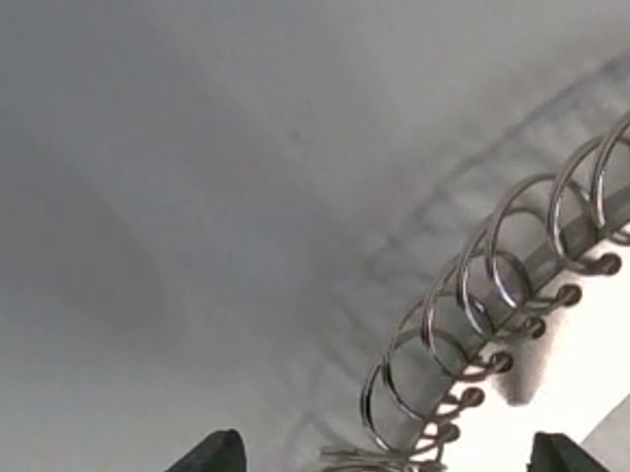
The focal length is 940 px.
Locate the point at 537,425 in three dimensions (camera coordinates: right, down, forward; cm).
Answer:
(4.0, 3.4, 16.1)

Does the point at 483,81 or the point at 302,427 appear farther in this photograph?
the point at 302,427

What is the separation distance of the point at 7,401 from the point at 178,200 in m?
0.050

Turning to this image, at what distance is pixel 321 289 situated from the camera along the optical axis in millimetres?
159

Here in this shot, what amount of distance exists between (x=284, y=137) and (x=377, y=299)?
1.23 inches

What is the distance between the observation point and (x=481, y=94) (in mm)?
148

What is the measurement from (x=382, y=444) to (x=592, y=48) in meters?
0.076

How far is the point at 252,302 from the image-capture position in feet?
0.527

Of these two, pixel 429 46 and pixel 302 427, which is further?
pixel 302 427

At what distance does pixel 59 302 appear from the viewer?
0.536 ft

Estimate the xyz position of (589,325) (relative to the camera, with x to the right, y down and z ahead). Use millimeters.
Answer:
(47, 15, 154)

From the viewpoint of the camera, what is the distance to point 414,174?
152mm

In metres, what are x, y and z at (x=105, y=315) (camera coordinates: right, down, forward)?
(-0.036, 0.014, 0.163)

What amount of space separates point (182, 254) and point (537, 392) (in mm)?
65

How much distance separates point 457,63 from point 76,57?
0.059 meters

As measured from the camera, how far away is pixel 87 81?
0.152 metres

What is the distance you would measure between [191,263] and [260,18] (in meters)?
0.041

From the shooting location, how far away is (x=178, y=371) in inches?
6.51

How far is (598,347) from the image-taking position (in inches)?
6.13

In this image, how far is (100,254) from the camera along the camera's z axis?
0.525 ft
